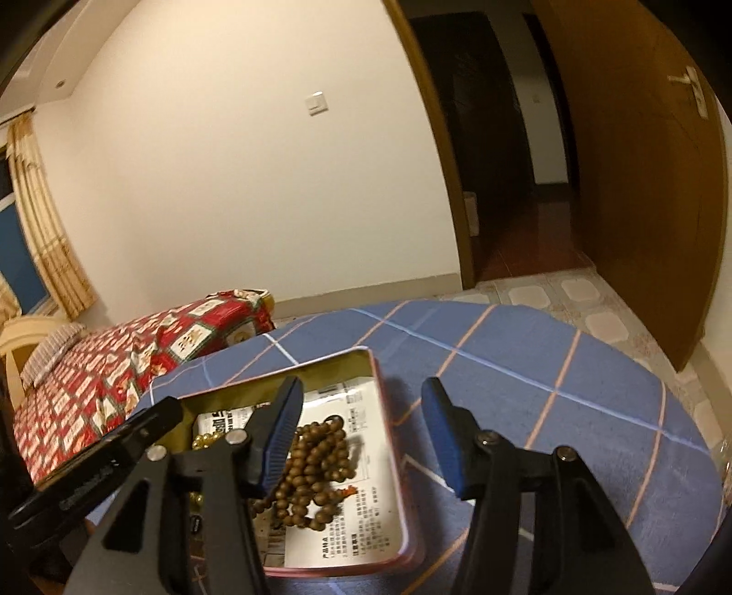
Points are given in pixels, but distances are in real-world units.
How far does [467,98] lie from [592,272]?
1.953 metres

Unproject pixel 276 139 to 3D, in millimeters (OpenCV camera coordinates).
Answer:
(-371, -792, 1073)

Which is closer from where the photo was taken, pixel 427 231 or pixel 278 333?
pixel 278 333

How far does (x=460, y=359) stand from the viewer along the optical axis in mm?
209

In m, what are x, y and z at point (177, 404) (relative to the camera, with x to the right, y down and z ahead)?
(-0.113, 0.058, 0.144)

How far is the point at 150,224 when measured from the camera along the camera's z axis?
142.2 centimetres

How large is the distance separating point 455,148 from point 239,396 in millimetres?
2772

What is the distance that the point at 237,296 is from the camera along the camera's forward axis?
0.573 meters

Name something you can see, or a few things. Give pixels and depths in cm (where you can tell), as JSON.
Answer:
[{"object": "dark doorway", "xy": [494, 137], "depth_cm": 205.7}, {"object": "red patterned cover", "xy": [115, 357]}, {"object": "blue checked cloth", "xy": [526, 366], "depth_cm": 17.7}, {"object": "shallow metal tin", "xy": [366, 355], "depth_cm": 20.2}]

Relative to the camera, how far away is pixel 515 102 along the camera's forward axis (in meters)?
1.775

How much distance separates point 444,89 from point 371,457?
286.3 centimetres

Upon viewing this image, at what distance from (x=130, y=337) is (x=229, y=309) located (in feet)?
1.303

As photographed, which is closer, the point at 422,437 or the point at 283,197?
the point at 422,437

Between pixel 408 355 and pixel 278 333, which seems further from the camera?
pixel 278 333

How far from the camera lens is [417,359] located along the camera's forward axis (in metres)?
0.228

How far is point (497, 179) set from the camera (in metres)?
2.287

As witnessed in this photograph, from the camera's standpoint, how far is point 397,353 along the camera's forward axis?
243mm

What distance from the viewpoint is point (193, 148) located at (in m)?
1.122
